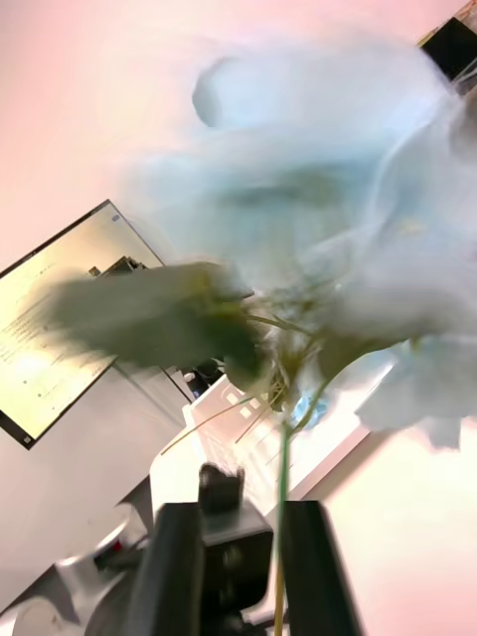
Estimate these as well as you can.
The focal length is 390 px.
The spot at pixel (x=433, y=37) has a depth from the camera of 78 in.
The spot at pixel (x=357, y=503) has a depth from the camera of 19 in.
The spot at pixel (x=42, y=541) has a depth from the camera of 93 in.
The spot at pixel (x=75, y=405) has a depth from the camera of 86 in.
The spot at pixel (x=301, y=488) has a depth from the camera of 20 in.
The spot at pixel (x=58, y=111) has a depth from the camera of 78 in.
